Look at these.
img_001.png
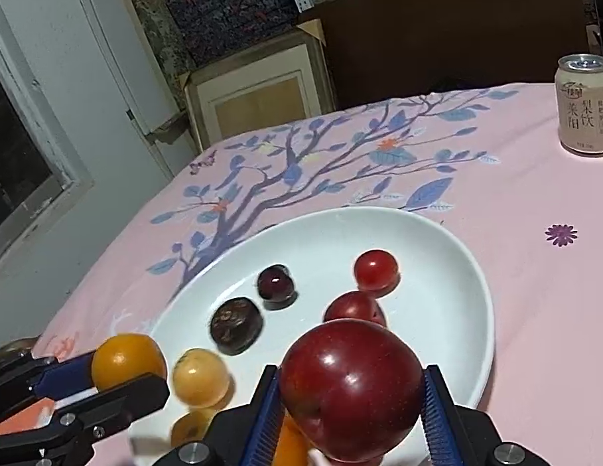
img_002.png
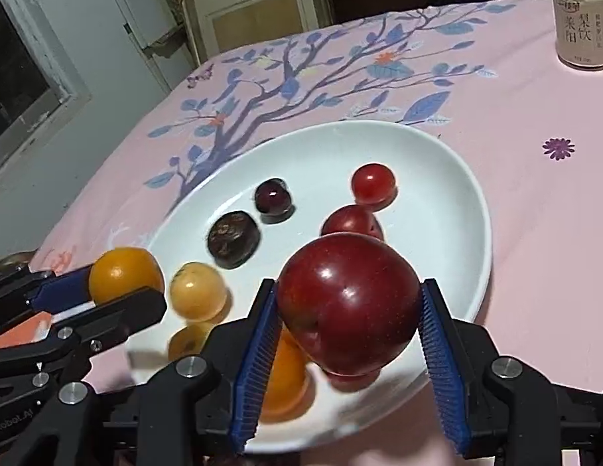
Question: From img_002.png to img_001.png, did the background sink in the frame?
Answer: yes

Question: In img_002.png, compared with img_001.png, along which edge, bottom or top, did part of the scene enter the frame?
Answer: bottom

